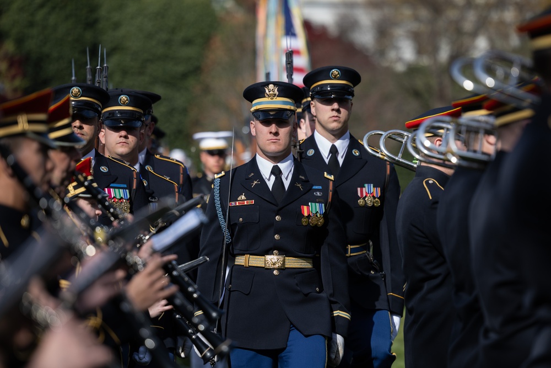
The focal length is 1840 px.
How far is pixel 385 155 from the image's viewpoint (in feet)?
44.6

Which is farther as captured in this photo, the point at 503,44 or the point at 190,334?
the point at 503,44

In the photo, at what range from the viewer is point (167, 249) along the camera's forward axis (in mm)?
7437

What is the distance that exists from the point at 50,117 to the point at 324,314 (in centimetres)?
426

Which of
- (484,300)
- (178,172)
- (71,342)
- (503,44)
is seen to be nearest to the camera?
(71,342)

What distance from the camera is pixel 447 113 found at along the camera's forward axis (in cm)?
1266

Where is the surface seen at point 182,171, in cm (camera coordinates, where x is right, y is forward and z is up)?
(-89, 1756, 12)

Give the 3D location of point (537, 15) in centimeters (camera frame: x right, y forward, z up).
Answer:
(98, 690, 63)

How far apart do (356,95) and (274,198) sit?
56968 millimetres

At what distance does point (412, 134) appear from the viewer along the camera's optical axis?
10609 millimetres

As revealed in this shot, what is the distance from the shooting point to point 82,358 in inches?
238

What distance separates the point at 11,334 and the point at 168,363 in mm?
979

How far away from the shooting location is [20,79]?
73625mm

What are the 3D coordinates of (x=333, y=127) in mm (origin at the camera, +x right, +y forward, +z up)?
(478, 15266, 471)

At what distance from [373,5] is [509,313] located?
71.9 m

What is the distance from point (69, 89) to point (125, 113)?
1.57 meters

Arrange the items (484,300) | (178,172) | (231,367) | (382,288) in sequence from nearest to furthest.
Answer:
(484,300)
(231,367)
(382,288)
(178,172)

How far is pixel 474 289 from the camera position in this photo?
831cm

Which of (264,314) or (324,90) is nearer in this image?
(264,314)

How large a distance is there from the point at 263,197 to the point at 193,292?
409 cm

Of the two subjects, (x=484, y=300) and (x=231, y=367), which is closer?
(x=484, y=300)

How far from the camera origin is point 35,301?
6.41m

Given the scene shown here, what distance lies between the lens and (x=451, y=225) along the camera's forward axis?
27.6 feet
